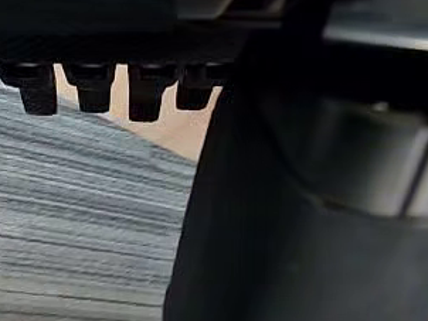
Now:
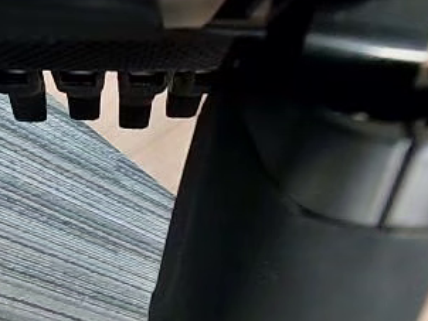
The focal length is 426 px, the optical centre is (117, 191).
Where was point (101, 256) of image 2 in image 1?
[152, 242]
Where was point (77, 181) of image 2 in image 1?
[117, 177]
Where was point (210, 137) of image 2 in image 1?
on the gripper
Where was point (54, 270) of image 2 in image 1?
[112, 265]
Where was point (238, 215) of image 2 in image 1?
on the gripper
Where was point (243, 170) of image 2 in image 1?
on the gripper
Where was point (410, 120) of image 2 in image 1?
on the gripper
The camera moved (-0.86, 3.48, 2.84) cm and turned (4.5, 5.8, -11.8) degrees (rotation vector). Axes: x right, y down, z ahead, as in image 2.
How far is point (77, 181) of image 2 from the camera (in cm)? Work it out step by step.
Same point in image 1: (117, 177)
Lens distortion: small
With the camera's turn undone = (117, 177) rotated by (-4.5, -5.8, 11.8) degrees = (73, 206)
Disparity in y = 206 - 181 = 25 px
Pixels from centre = 206 - 191 = 15 px
Depth = (focal length · move down - pixels from centre · move ahead) / disparity = (426 · 3.48 - 15 · 2.84) / 25 = (1482.48 - 42.6) / 25 = 1439.88 / 25 = 57.6 cm
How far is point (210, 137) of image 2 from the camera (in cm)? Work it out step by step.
Same point in image 1: it moves with the camera, so can't triangulate
Estimated depth ≈ 5.9 cm
